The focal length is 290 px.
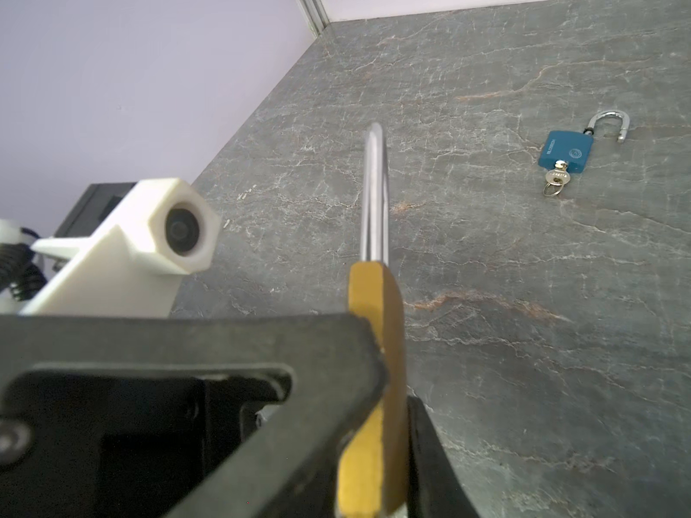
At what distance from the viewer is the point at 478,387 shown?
21.3cm

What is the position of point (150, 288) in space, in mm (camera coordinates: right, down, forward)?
(-77, 11, 126)

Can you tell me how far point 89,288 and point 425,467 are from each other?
0.384ft

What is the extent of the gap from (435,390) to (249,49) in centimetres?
68.2

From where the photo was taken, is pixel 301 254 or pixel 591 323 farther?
pixel 301 254

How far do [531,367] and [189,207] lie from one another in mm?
235

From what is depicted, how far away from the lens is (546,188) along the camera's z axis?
0.252m

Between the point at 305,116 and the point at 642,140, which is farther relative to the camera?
the point at 305,116

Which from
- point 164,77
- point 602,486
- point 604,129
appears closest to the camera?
point 602,486

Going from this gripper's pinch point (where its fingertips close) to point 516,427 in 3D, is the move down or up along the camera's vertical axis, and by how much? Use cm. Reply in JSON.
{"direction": "down", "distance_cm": 6.1}

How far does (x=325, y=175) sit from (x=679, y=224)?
1.178 ft

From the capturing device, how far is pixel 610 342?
18.6cm

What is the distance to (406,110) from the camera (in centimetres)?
39.2

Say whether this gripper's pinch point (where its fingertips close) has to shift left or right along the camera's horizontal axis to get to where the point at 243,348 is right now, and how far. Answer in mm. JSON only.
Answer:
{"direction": "left", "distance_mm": 28}

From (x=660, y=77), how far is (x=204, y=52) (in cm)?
67.5

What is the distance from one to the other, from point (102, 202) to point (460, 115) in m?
0.354

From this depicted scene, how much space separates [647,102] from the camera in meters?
0.245

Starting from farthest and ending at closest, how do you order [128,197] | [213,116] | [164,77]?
1. [213,116]
2. [164,77]
3. [128,197]

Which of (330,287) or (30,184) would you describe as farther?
(30,184)

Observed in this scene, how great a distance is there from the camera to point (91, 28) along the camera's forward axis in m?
0.456

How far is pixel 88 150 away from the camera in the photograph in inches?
19.56

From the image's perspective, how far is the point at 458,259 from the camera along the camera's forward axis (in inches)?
10.37

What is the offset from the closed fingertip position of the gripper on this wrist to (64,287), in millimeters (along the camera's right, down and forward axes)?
(-97, -39, 7)

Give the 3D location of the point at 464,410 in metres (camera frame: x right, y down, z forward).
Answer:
(0.089, 0.105, 0.211)

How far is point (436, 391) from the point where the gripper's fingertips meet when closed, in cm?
15.3

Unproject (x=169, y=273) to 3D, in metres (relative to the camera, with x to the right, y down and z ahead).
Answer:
(-0.073, 0.006, 0.131)

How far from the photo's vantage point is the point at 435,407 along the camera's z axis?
8.69 inches
